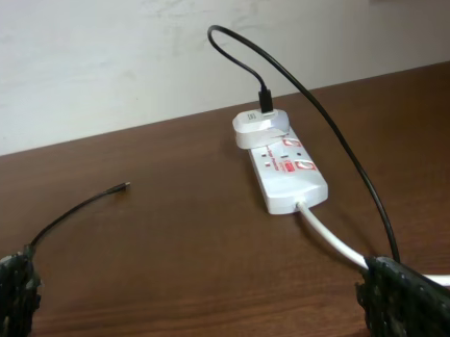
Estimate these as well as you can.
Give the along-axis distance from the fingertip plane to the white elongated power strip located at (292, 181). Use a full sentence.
To be level with the white elongated power strip located at (292, 181), the gripper must still advance 0.237 m.
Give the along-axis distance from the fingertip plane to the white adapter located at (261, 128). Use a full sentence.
To be level with the white adapter located at (261, 128), the gripper must still advance 0.319 m.
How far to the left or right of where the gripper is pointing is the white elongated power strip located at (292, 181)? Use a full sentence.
The left/right gap between the gripper fingers and the white elongated power strip located at (292, 181) measures 0.095 m right.
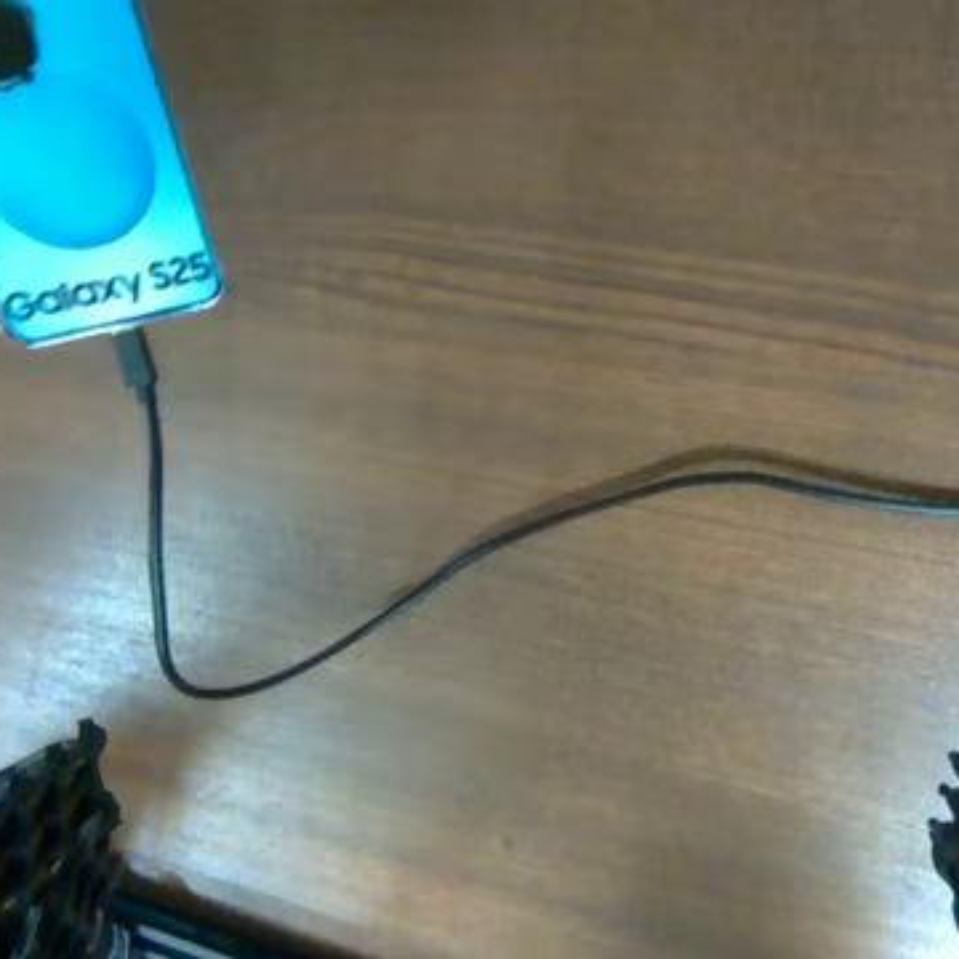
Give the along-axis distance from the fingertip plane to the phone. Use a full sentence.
To be level with the phone, the gripper must still advance 0.209 m.
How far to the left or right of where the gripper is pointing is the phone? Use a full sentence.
The left/right gap between the gripper fingers and the phone measures 0.146 m left.
